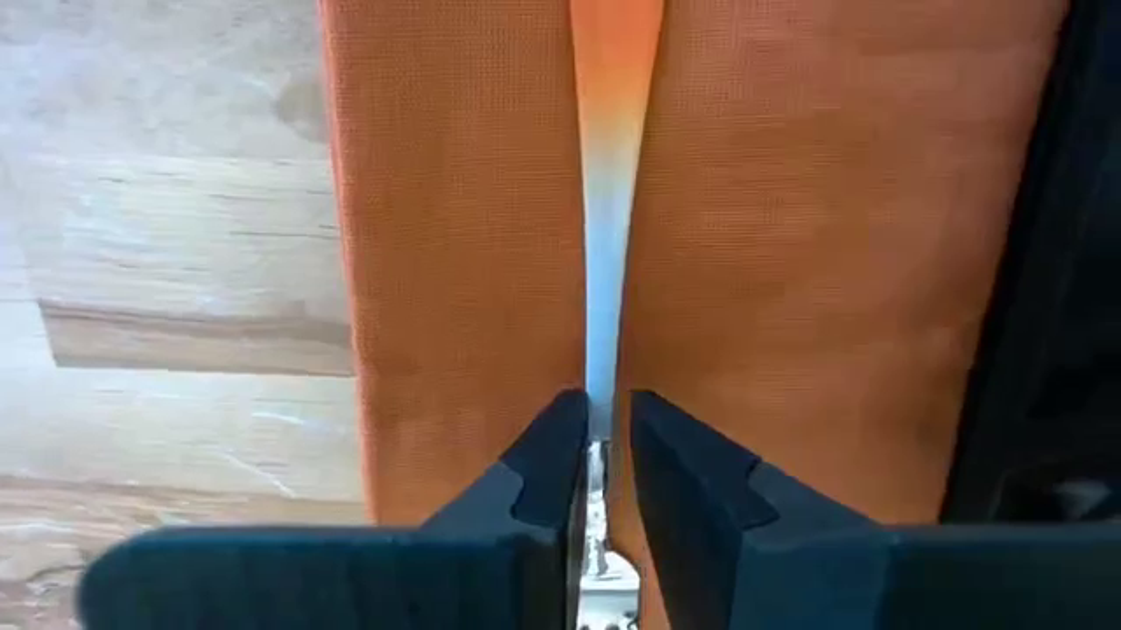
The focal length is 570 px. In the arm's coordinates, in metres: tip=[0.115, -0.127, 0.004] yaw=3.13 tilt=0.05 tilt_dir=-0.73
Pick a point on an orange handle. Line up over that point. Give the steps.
Orange handle: pixel (613, 105)
Where the gripper would land: (614, 394)
Error right in the picture ≈ -0.002 m
Error up in the picture ≈ 0.057 m
Picture right, in the arm's axes = (cos(yaw), sin(yaw)) = (cos(3.13), sin(3.13)) = (-1.000, 0.012)
Picture up, in the arm's axes = (-sin(yaw), cos(yaw)) = (-0.012, -1.000)
Move = error right × picture right + error up × picture up = -0.002 × (-1.000, 0.012) + 0.057 × (-0.012, -1.000) = (0.001, -0.057) m
Target = tip + move = (0.115, -0.127) + (0.001, -0.057) = (0.116, -0.184) m
Length of the move = √(0.001² + (-0.057)²) = 0.057 m
Lined up before moving (within 0.02 m)? 0.057 ≥ 0.02, so no
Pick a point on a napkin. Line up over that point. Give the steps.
Napkin: pixel (475, 263)
Where the gripper would land: (614, 394)
Error right in the picture ≈ -0.025 m
Error up in the picture ≈ 0.031 m
Picture right, in the arm's axes = (cos(yaw), sin(yaw)) = (cos(3.13), sin(3.13)) = (-1.000, 0.012)
Picture up, in the arm's axes = (-sin(yaw), cos(yaw)) = (-0.012, -1.000)
Move = error right × picture right + error up × picture up = -0.025 × (-1.000, 0.012) + 0.031 × (-0.012, -1.000) = (0.025, -0.031) m
Target = tip + move = (0.115, -0.127) + (0.025, -0.031) = (0.140, -0.158) m
Length of the move = √(0.025² + (-0.031)²) = 0.040 m
Lined up before moving (within 0.02 m)? 0.040 ≥ 0.02, so no
